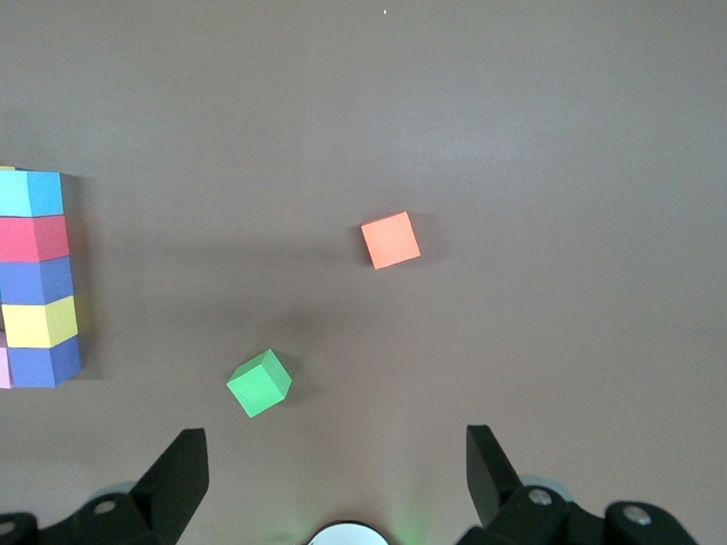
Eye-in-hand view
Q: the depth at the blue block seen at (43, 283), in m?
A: 0.597 m.
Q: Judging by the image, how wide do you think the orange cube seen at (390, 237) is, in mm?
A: 62 mm.
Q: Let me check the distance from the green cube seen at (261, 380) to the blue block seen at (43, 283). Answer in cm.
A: 32.7 cm.
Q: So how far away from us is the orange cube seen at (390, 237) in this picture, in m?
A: 0.570 m.
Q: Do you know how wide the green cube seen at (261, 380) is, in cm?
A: 7.8 cm.
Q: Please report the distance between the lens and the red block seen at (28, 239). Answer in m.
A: 0.578 m.
